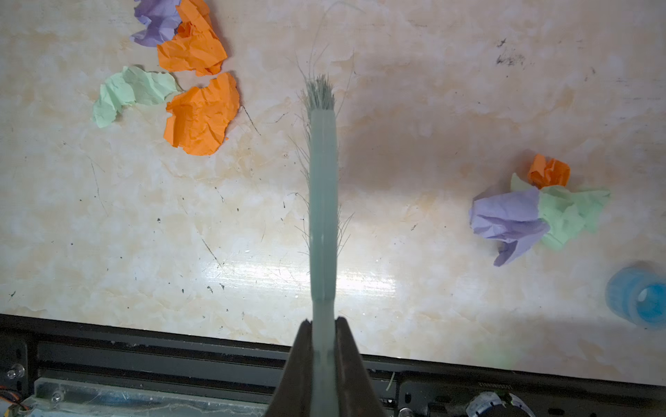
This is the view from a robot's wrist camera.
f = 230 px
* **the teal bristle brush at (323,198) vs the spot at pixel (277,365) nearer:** the teal bristle brush at (323,198)
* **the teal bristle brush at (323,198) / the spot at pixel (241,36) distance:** 243 mm
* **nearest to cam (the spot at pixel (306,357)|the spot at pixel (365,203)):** the spot at pixel (306,357)
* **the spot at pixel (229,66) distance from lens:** 244 mm
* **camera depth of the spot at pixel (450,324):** 244 mm
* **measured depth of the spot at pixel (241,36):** 241 mm
